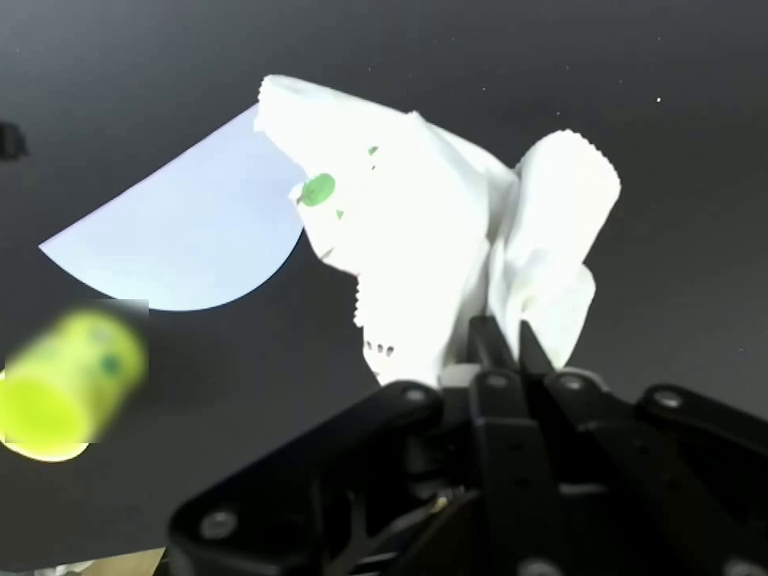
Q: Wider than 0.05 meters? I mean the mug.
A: yep
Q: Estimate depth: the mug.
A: about 0.450 meters
